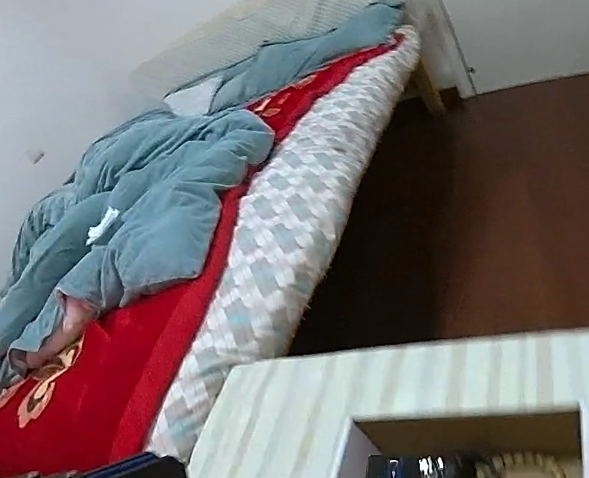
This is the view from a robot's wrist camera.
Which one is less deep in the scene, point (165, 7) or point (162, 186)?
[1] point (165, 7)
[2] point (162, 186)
2
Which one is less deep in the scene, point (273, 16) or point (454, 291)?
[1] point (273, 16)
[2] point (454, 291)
2
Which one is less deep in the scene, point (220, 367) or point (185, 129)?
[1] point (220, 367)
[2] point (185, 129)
1
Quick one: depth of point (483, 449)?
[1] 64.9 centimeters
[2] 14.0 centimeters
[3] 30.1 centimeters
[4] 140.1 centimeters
3
